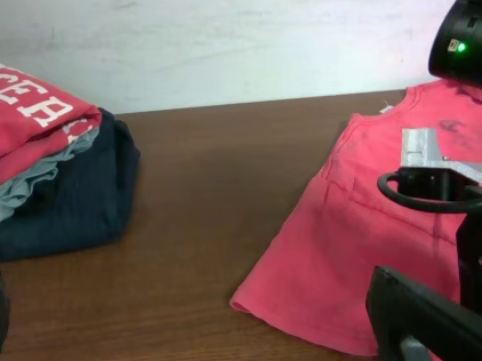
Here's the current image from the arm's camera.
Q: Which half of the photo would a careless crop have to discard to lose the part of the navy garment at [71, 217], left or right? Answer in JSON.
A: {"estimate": "left"}
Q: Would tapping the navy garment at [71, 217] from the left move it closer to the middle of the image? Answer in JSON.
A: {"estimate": "yes"}
